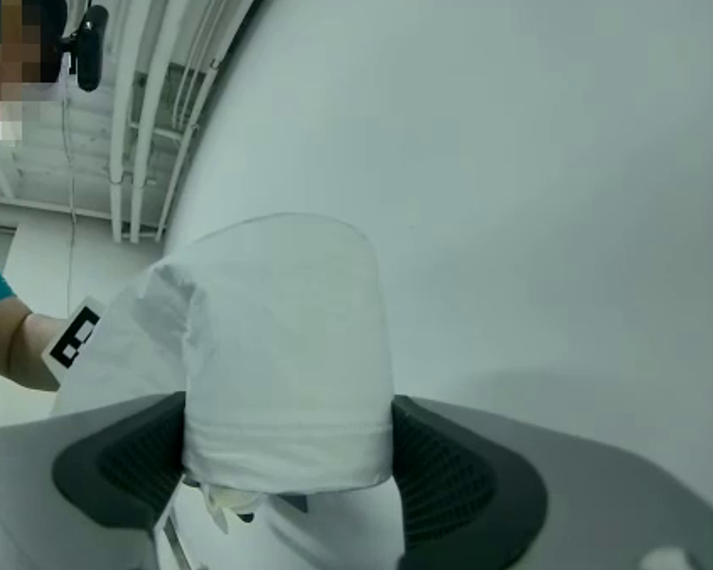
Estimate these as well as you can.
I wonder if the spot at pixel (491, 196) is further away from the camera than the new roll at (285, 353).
Yes.

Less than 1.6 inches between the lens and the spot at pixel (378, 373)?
No.

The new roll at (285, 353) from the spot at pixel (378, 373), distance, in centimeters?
~3.2 centimeters.

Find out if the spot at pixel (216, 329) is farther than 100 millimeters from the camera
No.

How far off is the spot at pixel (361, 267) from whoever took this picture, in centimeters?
~9.4 centimeters.

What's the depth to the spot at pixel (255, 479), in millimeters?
~59 millimeters.

